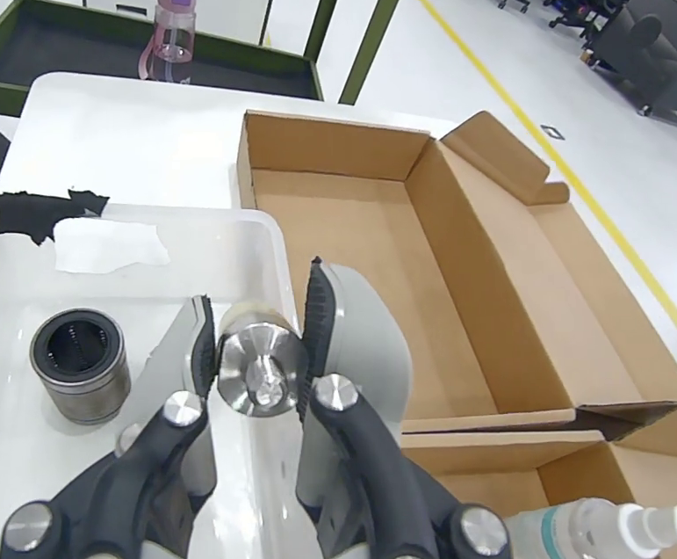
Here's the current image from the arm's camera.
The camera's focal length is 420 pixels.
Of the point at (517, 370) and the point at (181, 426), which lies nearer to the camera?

The nearer one is the point at (181, 426).

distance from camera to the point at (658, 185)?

Somewhere near 247 centimetres.

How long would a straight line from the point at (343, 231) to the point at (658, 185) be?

Approximately 271 centimetres.

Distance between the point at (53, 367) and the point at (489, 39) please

Around 356 centimetres.

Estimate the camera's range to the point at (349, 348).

That's 10 centimetres.

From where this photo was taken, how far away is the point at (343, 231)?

About 45 centimetres.

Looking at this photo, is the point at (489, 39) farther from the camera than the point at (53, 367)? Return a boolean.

True

